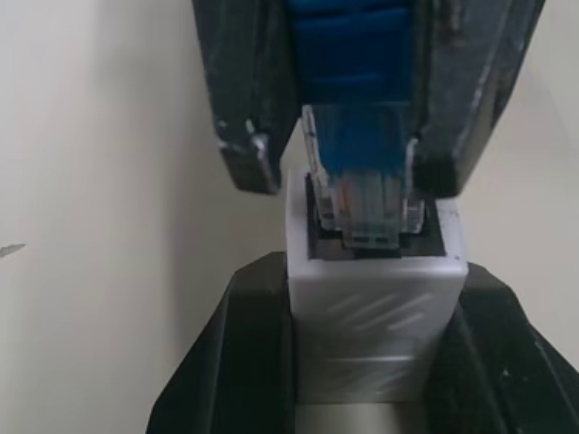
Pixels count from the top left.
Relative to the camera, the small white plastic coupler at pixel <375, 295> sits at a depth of 7.0 cm.
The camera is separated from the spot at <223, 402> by 6.3 cm.
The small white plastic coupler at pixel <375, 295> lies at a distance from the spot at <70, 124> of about 9.4 cm.
